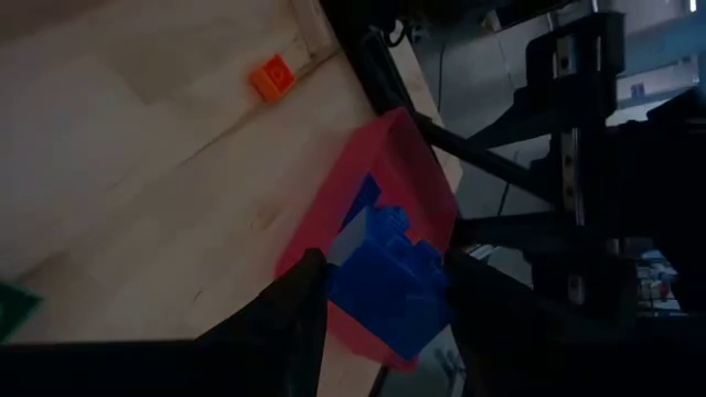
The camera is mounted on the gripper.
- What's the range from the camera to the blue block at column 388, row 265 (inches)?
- ~3.6in
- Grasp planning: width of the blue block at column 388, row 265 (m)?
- ~0.038m
